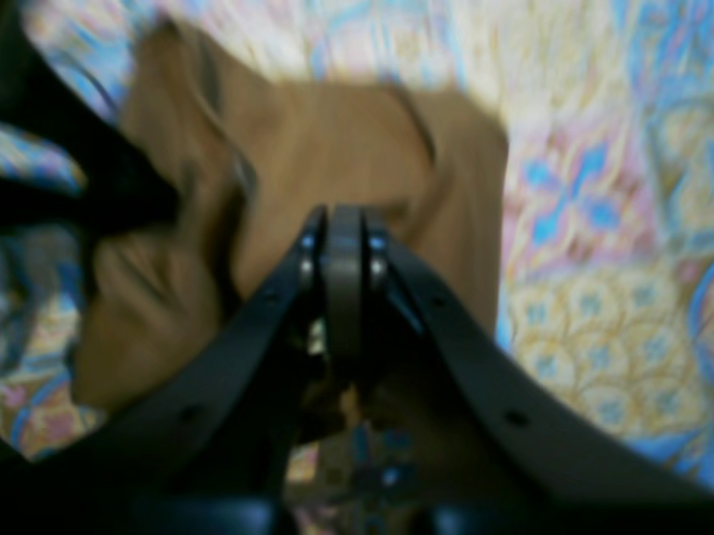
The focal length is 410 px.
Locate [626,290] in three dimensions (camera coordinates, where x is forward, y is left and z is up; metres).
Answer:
(0.221, -0.145, -0.013)

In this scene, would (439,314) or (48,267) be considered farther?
(48,267)

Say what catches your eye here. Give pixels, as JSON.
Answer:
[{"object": "brown fabric", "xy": [336, 163]}]

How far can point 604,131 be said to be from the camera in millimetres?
231

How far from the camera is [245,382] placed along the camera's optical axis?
0.062m

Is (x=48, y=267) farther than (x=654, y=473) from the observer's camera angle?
Yes

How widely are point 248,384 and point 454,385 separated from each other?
0.105 feet

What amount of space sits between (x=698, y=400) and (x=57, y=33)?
0.417 meters

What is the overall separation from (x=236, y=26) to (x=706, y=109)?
0.903 feet

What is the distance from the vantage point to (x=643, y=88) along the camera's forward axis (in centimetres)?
23.3

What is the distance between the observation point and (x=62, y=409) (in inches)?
8.47

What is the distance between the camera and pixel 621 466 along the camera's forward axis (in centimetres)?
4.9

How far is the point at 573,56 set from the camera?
9.28 inches

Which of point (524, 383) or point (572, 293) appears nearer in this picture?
point (524, 383)

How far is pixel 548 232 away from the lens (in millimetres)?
225

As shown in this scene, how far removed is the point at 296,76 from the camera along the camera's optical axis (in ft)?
0.776

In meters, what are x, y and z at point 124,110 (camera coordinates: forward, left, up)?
(0.223, 0.129, 0.087)

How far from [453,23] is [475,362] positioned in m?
0.237
